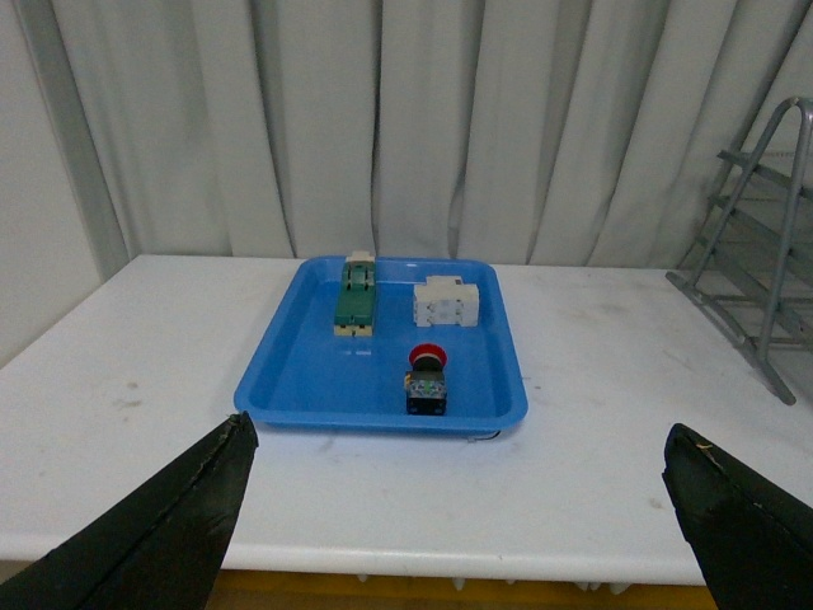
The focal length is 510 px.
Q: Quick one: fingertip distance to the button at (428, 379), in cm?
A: The fingertips are 37.3 cm from the button at (428, 379).
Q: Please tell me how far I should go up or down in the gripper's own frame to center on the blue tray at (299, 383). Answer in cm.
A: The gripper's vertical error to the blue tray at (299, 383), expressed in its own frame, is 25.1 cm down.
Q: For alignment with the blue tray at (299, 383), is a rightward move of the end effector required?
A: nope
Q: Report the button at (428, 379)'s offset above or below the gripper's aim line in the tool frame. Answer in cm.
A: The TCP, moving up or down in the end effector's frame to center on the button at (428, 379), needs to go 22.1 cm down.
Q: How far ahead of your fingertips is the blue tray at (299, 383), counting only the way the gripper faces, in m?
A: Roughly 0.335 m ahead of the tips.
